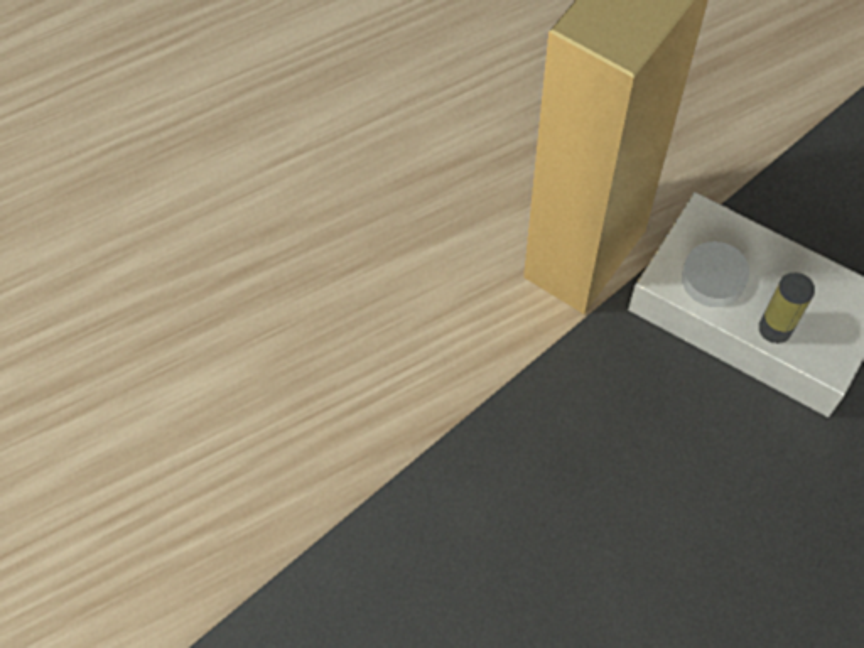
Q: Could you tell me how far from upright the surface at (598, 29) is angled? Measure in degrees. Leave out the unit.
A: 90
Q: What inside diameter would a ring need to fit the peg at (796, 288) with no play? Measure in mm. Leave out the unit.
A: 14
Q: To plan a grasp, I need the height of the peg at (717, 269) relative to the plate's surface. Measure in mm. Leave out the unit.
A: 8
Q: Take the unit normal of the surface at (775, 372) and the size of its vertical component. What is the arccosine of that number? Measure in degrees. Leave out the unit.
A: 90
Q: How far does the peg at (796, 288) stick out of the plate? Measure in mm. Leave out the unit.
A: 36
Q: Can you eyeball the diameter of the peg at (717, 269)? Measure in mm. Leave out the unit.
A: 27
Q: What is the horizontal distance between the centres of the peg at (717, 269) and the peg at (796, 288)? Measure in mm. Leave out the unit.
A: 33
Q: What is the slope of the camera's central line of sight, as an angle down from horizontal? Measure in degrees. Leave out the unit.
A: 64
